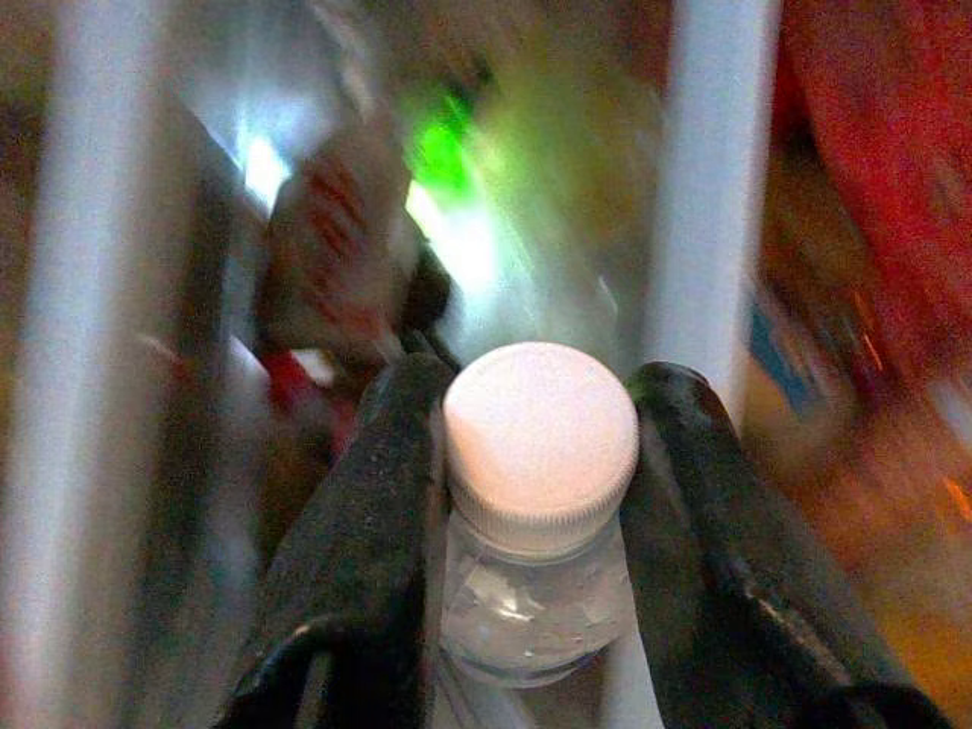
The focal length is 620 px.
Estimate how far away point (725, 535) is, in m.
0.062
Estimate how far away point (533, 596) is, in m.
0.100
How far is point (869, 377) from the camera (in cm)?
29.2
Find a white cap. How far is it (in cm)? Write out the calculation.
Pixel: (541, 421)
Opposite edges: (535, 341), (550, 555)
Apparent size = sqrt((550 - 535)**2 + (555 - 341)**2) = 215 px
Physical size ~ 3.0 cm
Depth = focal length * physical size / apparent size = 620 * 3.0 / 215 = 8.7 cm
